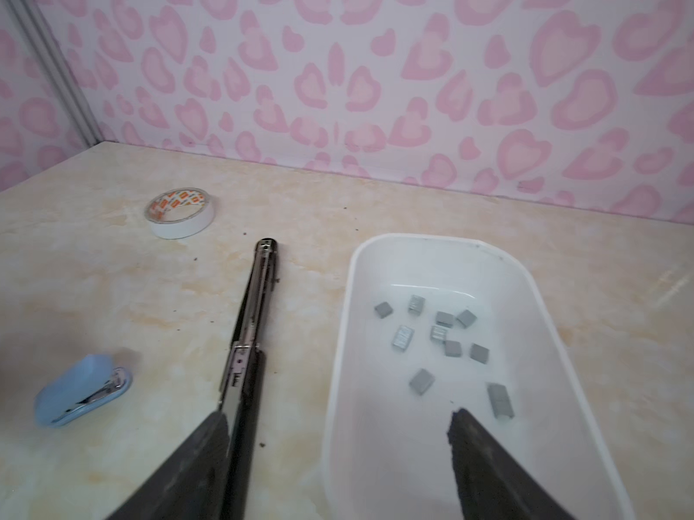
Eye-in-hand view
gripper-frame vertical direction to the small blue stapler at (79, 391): Down.
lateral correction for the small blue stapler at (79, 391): Left.
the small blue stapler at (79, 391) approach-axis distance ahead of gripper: 10.7 cm.
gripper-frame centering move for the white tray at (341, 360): Right 0.6 cm, then down 6.2 cm.
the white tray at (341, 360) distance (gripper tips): 11.0 cm.
